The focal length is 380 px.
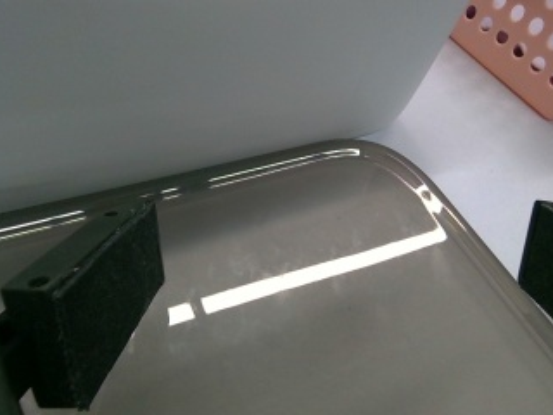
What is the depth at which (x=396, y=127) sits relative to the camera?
192mm

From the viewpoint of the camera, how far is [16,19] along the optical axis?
80 millimetres

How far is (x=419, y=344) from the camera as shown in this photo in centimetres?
12.2

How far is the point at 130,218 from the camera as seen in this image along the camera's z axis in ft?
0.26

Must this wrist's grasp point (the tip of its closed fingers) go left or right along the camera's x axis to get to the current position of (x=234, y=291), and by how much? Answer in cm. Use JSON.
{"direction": "left", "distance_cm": 3.1}

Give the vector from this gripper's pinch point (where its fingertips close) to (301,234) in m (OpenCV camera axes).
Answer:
(-0.008, 0.008, 0.029)

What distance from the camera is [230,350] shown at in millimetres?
114

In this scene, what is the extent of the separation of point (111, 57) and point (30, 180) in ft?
0.16

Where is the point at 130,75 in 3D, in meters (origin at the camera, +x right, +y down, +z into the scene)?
(-0.038, -0.034, 0.100)

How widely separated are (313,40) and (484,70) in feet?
0.62

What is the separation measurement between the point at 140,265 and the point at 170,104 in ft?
0.17

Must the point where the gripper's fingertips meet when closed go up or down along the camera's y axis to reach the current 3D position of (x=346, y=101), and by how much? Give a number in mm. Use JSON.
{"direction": "up", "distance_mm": 45}

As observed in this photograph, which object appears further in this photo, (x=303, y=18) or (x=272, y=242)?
(x=272, y=242)

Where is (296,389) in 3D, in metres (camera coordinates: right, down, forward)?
(0.006, 0.053, 0.109)

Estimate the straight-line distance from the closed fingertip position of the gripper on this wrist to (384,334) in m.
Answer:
0.05

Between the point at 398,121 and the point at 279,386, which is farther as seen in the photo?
the point at 398,121

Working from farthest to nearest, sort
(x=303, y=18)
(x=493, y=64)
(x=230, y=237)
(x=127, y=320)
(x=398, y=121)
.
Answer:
(x=493, y=64), (x=398, y=121), (x=230, y=237), (x=303, y=18), (x=127, y=320)

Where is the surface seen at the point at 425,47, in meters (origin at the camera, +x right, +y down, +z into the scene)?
(0.059, -0.063, 0.143)

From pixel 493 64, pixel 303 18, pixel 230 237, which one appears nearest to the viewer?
pixel 303 18

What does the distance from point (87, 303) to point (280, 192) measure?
0.09m

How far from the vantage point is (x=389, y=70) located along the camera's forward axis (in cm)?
14.5

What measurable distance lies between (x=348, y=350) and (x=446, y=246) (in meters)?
0.06

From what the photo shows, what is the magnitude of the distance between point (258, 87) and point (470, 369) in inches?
4.55

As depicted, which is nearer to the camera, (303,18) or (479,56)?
(303,18)

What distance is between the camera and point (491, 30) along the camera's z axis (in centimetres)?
23.3

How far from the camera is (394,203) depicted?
0.508 ft

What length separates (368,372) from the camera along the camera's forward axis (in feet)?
0.38
